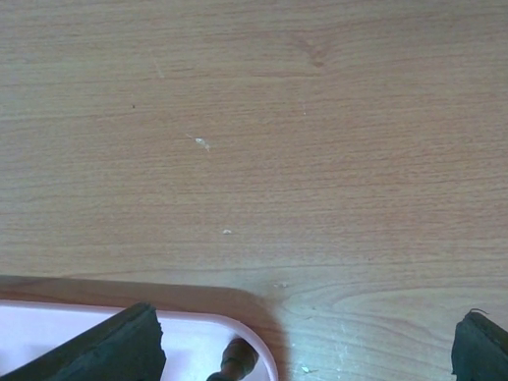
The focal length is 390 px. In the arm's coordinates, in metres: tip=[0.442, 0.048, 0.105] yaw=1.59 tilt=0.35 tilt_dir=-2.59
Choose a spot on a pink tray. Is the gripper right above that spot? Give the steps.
Pink tray: pixel (27, 329)
Going straight down, the gripper lands at: (346, 235)
Offset right in the picture ≈ -0.190 m
Offset up in the picture ≈ -0.067 m
Picture right, in the arm's axes = (cos(yaw), sin(yaw)) = (cos(1.59), sin(1.59)) = (-0.019, 1.000)
Picture up, in the arm's axes = (-sin(yaw), cos(yaw)) = (-1.000, -0.019)
Move = offset right * picture right + offset up * picture up = -0.190 * (-0.019, 1.000) + (-0.067) * (-1.000, -0.019) = (0.071, -0.189) m
Target = tip + move = (0.442, 0.048) + (0.071, -0.189) = (0.513, -0.141) m
Length of the move = sqrt(0.071^2 + (-0.189)^2) = 0.202 m
Lined up (within 0.02 m)? 0.202 >= 0.02, so no
